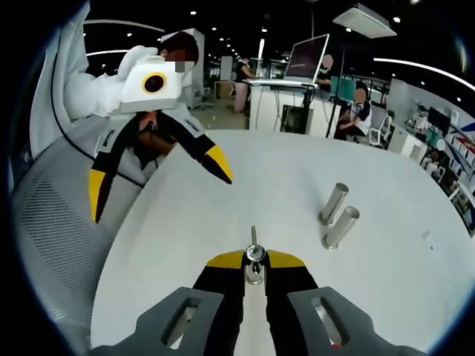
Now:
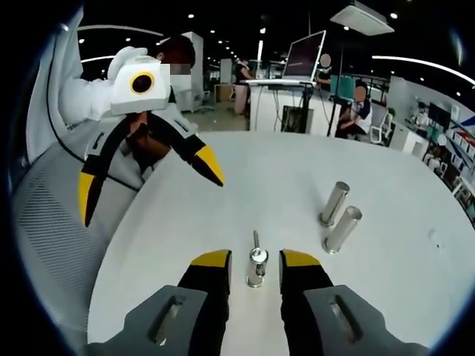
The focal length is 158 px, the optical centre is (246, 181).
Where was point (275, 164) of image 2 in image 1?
[277, 163]
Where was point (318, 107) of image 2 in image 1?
[317, 107]
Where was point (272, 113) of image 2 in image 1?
[273, 112]
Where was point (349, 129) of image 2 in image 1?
[348, 130]
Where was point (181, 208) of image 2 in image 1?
[187, 205]
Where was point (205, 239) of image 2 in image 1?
[211, 235]
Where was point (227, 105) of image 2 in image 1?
[227, 103]
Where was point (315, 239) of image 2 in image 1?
[315, 236]
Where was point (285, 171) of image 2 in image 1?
[286, 171]
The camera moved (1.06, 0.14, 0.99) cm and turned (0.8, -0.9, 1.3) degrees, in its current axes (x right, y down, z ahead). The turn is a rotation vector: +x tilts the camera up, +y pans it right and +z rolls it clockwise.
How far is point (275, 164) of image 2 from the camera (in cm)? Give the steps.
Same point in image 1: (277, 163)
Lens distortion: small
With the camera's turn undone = (277, 163) rotated by (-0.8, 0.9, -1.3) degrees = (279, 164)
Parallax in x = 279 - 275 = 4 px, too small to triangulate
Depth ≈ 32.4 cm
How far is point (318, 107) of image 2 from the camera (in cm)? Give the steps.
Same point in image 1: (317, 107)
Lens distortion: too large to triangulate
Depth ≈ 165.4 cm
